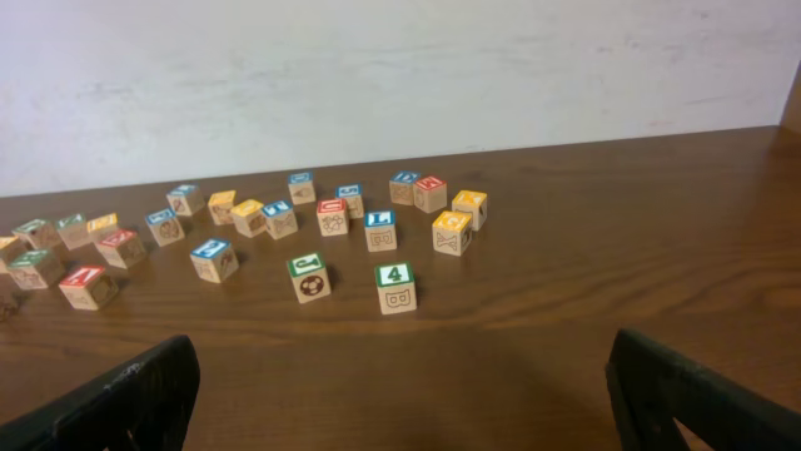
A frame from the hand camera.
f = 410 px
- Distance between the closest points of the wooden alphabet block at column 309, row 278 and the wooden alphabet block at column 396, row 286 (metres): 0.046
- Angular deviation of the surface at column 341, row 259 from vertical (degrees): 90
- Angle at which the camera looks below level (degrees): 32
